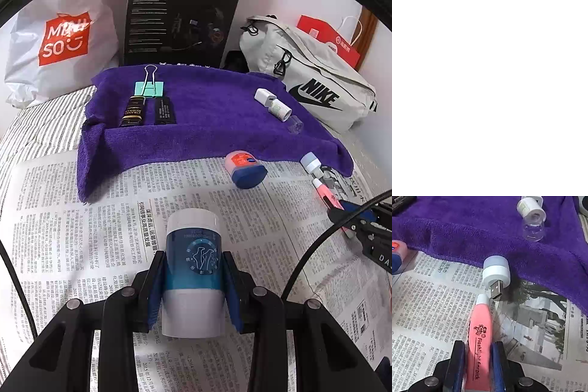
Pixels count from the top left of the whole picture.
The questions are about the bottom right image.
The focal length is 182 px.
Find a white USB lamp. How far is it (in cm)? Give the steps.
Position in the image: (496, 275)
Endpoints: (482, 277), (510, 276)
Size in the image = sqrt((510 - 482)**2 + (277 - 276)**2) = 28 px
True size ~ 2.2 cm
Depth = focal length * true size / size in the image = 182 * 2.2 / 28 = 14.3 cm
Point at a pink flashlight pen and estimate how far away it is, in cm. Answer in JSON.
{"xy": [479, 356], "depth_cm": 11.3}
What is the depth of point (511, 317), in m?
0.144
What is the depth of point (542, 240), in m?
0.195
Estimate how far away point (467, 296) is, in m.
0.155
